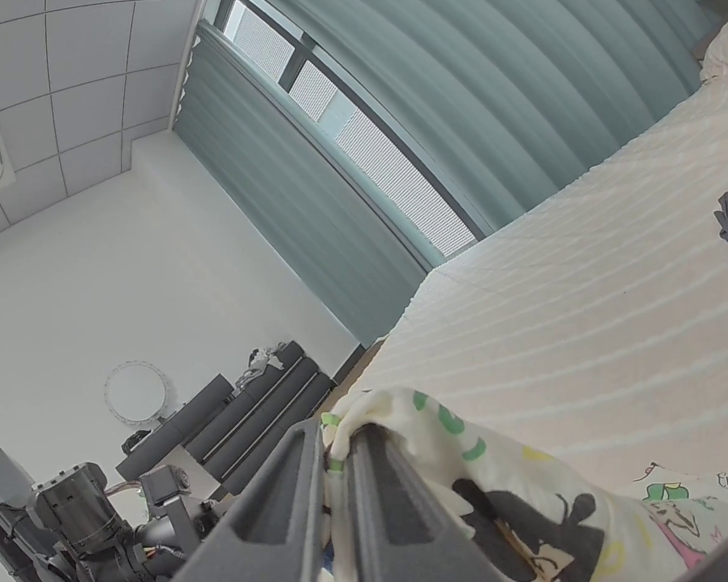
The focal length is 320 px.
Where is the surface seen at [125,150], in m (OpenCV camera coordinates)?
(-2.284, -1.324, 2.359)

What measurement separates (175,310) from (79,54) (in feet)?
6.880

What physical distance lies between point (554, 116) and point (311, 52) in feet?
4.838

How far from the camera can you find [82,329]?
6.392ft

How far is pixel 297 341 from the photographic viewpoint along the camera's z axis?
2.682 meters

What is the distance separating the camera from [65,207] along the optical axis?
2104 mm

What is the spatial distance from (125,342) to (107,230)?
106.1cm

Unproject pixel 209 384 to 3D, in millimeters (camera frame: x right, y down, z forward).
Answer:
(-1104, 703, 2119)

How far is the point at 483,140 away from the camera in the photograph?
4.817 ft

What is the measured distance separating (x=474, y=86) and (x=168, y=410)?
9.625ft

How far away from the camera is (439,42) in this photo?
126.6 cm

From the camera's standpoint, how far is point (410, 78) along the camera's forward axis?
1451 millimetres

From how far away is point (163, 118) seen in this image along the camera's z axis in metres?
2.443

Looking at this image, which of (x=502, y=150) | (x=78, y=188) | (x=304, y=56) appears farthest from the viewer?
(x=78, y=188)

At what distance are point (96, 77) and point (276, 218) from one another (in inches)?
72.44

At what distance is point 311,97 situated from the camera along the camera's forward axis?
1.888 metres

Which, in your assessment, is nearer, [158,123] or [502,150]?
[502,150]

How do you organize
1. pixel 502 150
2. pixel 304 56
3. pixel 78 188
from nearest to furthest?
pixel 502 150 → pixel 304 56 → pixel 78 188

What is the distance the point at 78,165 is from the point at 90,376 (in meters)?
1.839

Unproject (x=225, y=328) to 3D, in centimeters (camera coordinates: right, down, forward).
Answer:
(-118.4, 34.2, 257.4)

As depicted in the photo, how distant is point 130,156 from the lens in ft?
8.151

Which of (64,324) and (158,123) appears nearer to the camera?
(64,324)

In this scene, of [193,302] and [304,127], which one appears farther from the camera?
[193,302]
